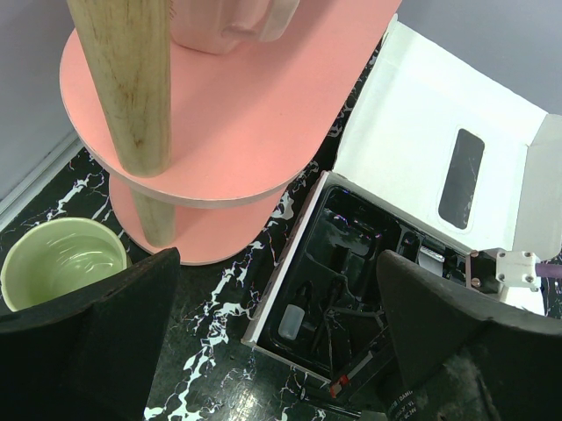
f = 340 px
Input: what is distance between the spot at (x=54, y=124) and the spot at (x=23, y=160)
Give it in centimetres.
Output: 5.2 cm
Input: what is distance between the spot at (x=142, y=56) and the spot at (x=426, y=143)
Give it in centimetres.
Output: 41.2 cm
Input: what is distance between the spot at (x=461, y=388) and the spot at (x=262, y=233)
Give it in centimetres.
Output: 34.2 cm
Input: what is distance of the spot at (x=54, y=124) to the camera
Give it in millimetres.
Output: 377 mm
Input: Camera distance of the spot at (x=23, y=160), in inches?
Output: 14.1 in
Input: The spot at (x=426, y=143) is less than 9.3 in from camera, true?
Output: no
